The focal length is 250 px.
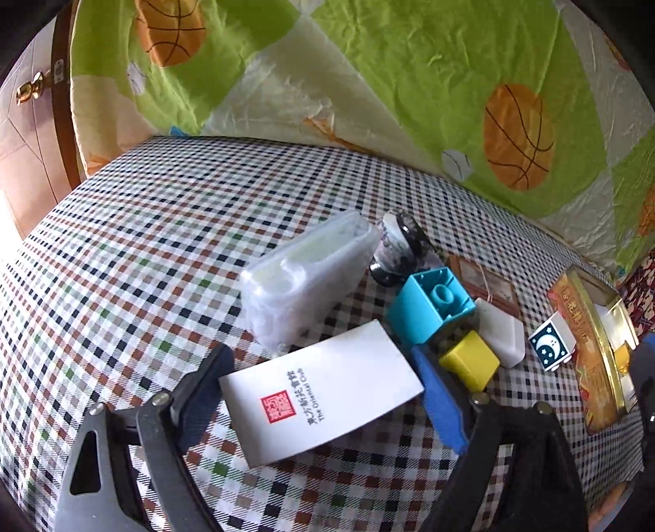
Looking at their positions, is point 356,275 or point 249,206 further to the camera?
point 249,206

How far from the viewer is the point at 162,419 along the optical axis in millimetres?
57

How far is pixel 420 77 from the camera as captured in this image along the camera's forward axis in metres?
0.21

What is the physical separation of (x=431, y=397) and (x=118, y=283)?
19.7 cm

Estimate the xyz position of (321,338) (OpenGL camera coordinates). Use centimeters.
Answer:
(0.1, -3.3, -14.0)

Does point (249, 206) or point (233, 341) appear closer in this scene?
point (233, 341)

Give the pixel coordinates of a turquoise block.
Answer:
(426, 307)

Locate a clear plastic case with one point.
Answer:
(303, 270)

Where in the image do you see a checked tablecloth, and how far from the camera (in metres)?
[135, 254], 0.153 metres

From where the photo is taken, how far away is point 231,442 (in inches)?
3.68

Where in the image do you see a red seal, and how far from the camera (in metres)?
[276, 406], 0.085 metres

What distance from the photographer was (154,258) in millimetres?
154

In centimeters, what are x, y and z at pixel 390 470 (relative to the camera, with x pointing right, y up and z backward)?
(3.5, -9.4, -9.4)

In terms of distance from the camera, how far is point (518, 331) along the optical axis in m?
0.14

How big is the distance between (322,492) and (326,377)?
5.9 centimetres

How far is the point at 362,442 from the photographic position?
0.338 ft

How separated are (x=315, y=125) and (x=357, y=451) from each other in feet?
1.16

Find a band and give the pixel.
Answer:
(486, 287)

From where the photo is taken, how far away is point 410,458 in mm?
99

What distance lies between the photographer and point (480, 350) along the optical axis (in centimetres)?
11.6

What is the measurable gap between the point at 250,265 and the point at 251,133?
286mm

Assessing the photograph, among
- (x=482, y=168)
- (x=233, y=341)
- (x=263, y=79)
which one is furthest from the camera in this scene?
(x=482, y=168)

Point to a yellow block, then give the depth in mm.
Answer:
[471,360], 111 mm
